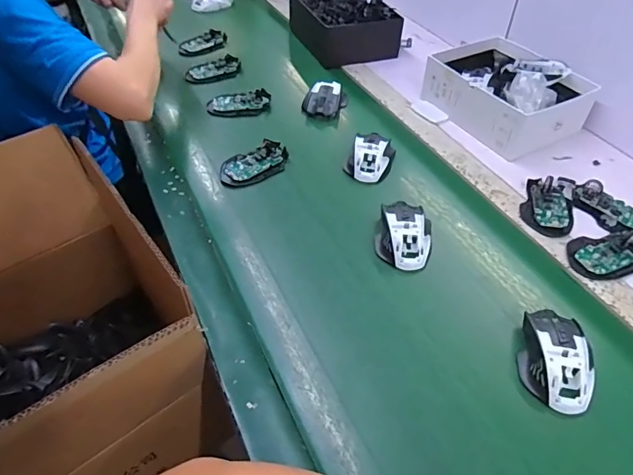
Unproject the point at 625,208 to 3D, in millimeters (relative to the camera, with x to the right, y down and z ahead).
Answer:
(457, -43, 648)

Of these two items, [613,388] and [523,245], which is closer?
[613,388]

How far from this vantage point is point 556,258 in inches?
23.35

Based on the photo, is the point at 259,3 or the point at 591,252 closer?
the point at 591,252

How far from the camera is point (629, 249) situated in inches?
23.31

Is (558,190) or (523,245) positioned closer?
(523,245)

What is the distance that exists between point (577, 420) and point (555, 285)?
17.4cm

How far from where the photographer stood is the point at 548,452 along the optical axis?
1.392ft

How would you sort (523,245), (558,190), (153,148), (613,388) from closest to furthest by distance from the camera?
(613,388) < (523,245) < (558,190) < (153,148)

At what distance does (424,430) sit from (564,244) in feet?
1.121

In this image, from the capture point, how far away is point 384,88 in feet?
2.954

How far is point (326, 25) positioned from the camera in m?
0.918

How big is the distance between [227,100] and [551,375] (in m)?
0.685

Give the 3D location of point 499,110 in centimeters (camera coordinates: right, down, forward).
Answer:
(30.1, -20.8, 72.7)

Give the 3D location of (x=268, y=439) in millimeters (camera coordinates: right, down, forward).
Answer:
(-46, 197, 438)

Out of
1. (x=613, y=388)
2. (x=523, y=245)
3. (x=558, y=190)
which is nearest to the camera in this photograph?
(x=613, y=388)

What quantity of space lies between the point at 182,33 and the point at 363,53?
16.70 inches

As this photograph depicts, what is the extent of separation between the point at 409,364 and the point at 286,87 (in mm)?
598

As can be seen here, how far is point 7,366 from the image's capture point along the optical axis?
737mm

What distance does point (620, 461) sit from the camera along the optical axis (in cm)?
42.1

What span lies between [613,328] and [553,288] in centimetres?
7.7

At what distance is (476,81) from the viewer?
0.781 m

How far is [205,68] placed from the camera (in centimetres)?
92.2
